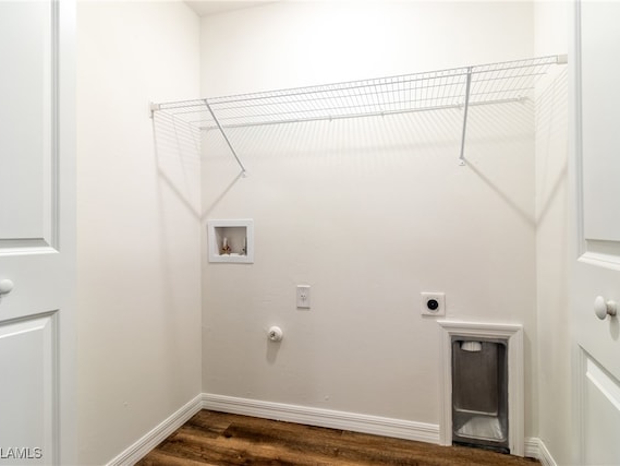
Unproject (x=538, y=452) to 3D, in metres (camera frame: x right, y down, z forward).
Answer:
(1.09, 1.04, 1.46)

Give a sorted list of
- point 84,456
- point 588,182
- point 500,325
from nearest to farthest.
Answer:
point 588,182, point 84,456, point 500,325

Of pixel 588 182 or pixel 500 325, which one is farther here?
pixel 500 325

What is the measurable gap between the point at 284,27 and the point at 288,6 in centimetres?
12

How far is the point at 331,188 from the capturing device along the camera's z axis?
1717 mm

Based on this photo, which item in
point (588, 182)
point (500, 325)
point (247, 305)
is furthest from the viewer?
point (247, 305)

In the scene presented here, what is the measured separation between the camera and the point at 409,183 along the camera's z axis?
1.61 m

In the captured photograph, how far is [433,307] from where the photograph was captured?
5.19 ft

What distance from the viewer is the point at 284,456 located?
1.50m

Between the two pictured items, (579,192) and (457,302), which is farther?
(457,302)

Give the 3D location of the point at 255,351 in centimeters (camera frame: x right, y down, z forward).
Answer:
(-32, 71, 185)

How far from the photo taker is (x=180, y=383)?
5.85 feet

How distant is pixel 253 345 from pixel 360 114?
1452 millimetres

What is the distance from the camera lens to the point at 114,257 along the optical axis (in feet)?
4.54

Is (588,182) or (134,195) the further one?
(134,195)

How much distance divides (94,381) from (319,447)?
1.08 m

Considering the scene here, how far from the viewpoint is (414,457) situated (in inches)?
58.0

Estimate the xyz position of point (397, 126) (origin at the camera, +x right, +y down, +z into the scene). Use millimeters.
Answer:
(458, -560, 1622)

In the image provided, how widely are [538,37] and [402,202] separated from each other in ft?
3.13

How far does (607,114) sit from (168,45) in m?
1.91

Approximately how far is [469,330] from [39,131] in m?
1.81

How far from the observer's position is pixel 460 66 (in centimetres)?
154

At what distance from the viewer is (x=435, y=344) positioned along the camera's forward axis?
1581 millimetres
